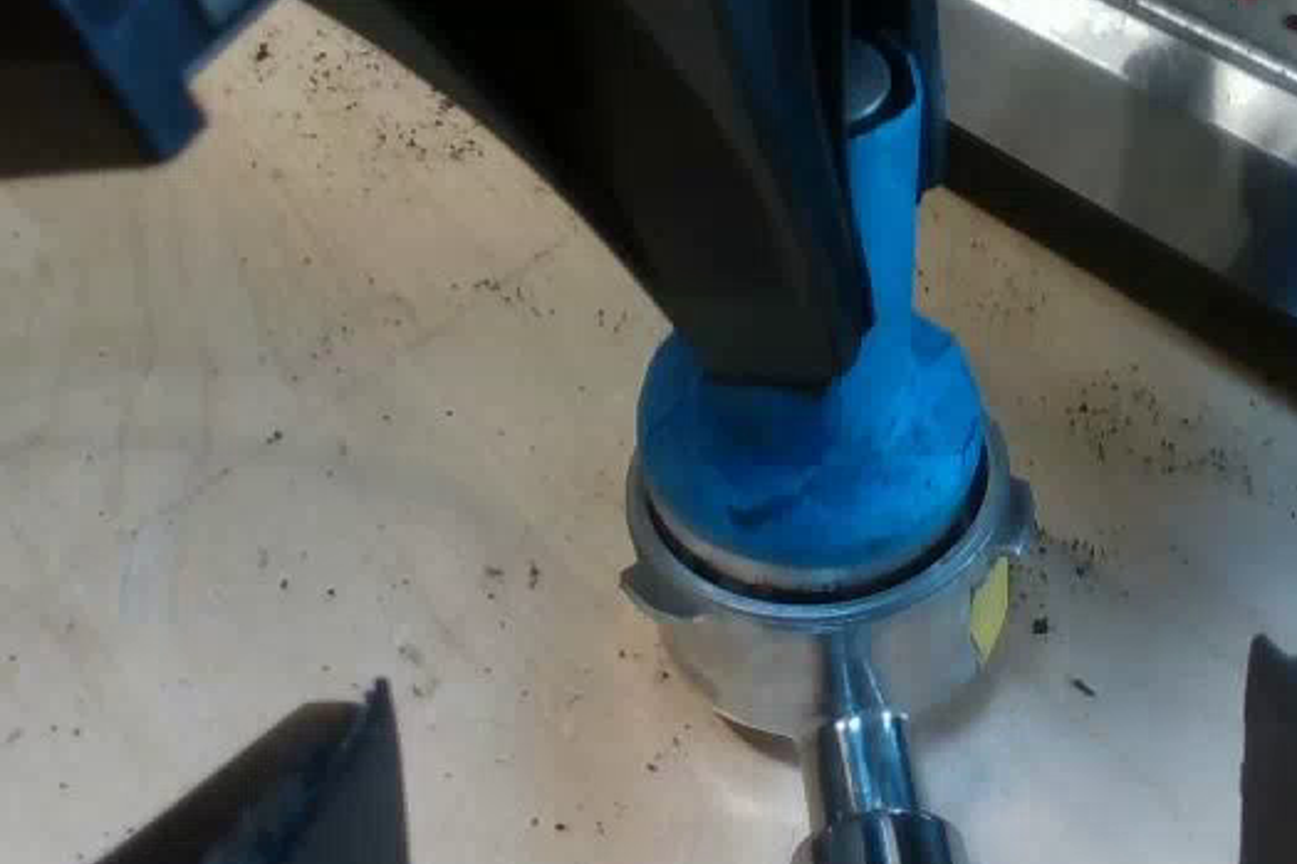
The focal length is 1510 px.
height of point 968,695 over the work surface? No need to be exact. 0mm
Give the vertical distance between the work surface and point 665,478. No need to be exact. 54mm
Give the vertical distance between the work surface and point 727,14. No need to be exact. 141mm
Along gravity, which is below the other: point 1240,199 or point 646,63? point 1240,199
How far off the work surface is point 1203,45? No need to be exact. 55mm
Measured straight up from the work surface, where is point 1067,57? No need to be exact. 49mm
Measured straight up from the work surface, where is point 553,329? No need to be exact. 0mm
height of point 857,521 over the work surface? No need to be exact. 56mm
